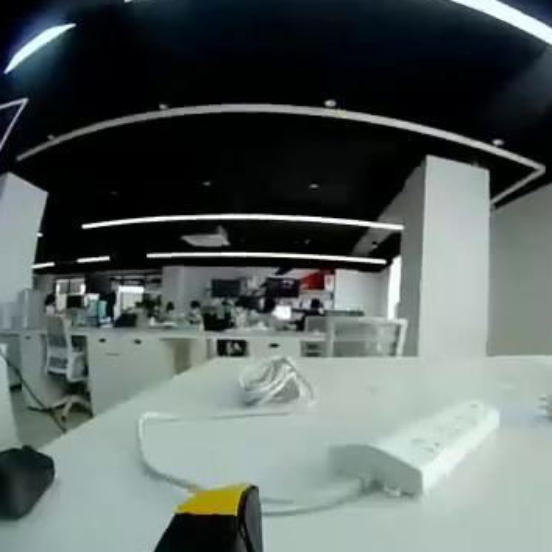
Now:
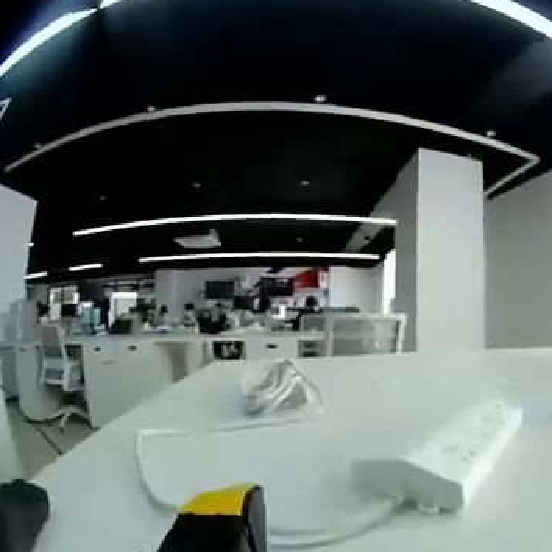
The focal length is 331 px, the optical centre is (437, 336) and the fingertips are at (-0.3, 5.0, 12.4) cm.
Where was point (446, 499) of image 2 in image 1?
[408, 484]
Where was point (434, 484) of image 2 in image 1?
[399, 469]
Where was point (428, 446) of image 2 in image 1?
[398, 437]
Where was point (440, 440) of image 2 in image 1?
[411, 433]
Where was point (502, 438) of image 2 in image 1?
[474, 435]
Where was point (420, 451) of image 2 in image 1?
[390, 441]
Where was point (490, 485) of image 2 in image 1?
[458, 477]
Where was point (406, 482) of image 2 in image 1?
[375, 467]
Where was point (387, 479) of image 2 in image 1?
[360, 464]
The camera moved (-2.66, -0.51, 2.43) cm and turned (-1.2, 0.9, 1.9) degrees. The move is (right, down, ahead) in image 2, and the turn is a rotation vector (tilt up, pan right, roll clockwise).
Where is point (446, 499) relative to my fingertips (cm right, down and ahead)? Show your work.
Match in image 1: (408, 484)
Lens distortion: noticeable, but triangulation still works here
Without the rotation = (408, 484) rotated by (1.2, -0.9, -1.9) degrees = (408, 477)
Disparity in x = 408 - 446 = -38 px
Pixels from centre = 408 - 437 = -29 px
Depth = (focal length × move right - pixels from centre × move ahead) / disparity = (331 × (-2.66) - (-29) × 2.43) / (-38) = (-880.46 - (-70.47)) / (-38) = -809.99 / (-38) = 21.3 cm
Right of the camera ≈ 0.7 cm
Down from the camera ≈ 11.5 cm
Offset = (right, down, depth) - fingertips = (0.7, 11.5, 21.3) - (-0.3, 5.0, 12.4) = (1.0, 6.5, 8.9) cm
Between the fingers? no
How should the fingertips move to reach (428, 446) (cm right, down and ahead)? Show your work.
Match in image 1: (398, 437)
Lens distortion: small
Without the rotation = (398, 437) rotated by (1.2, -0.9, -1.9) degrees = (396, 431)
Disparity in x = 396 - 428 = -32 px
Pixels from centre = 396 - 437 = -41 px
Depth = (focal length × move right - pixels from centre × move ahead) / disparity = (331 × (-2.66) - (-41) × 2.43) / (-32) = (-880.46 - (-99.63)) / (-32) = -780.83 / (-32) = 24.4 cm
Right of the camera ≈ -0.7 cm
Down from the camera ≈ 8.4 cm
Offset = (right, down, depth) - fingertips = (-0.7, 8.4, 24.4) - (-0.3, 5.0, 12.4) = (-0.4, 3.4, 12.0) cm
Between the fingers? no
